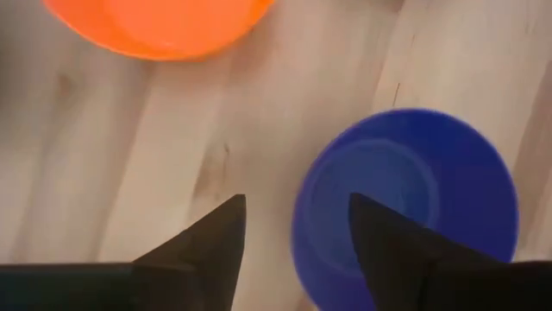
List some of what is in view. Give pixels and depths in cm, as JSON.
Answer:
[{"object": "blue bowl", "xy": [405, 203], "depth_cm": 16.8}, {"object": "orange bowl", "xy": [159, 24], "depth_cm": 15.4}]

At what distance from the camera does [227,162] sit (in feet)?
0.55

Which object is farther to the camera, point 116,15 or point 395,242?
point 116,15

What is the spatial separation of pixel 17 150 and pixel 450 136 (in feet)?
0.79

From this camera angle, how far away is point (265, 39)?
0.544 feet

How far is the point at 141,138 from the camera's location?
0.16 meters

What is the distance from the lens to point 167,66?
16.2 centimetres

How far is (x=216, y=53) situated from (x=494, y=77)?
0.589 feet

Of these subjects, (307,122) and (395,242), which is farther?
(307,122)

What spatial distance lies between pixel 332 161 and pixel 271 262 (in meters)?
0.07

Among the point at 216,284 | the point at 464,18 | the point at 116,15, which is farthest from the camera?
the point at 464,18

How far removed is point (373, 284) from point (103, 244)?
0.15 metres

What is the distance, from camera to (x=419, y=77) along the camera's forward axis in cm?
17.7

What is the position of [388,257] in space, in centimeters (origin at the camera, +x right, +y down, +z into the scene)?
(3.2, 2.7, 7.7)

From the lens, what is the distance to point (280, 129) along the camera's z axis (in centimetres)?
17.1

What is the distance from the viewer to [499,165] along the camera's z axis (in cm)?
13.7

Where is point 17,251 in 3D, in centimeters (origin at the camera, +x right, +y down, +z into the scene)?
(-14.9, 5.4, 16.1)

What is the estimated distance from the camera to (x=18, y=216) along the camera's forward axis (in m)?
0.16
